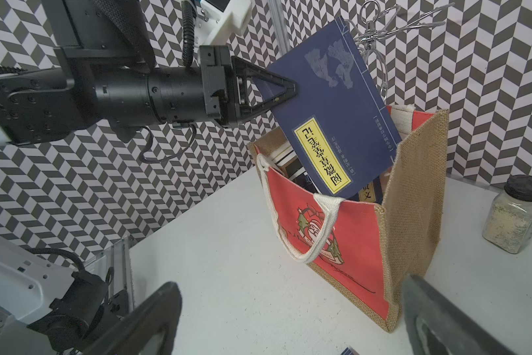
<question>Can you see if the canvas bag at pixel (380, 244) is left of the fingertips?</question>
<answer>No.</answer>
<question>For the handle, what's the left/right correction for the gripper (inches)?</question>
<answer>2.2 inches to the right.</answer>
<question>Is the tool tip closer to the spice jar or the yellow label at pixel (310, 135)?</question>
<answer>The yellow label.</answer>
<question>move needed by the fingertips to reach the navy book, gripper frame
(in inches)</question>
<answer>3.1 inches to the right, 0.2 inches up and 8.5 inches forward.</answer>
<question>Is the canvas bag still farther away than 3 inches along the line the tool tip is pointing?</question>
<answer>Yes.</answer>
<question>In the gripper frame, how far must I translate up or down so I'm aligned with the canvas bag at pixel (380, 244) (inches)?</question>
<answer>3.3 inches down.</answer>
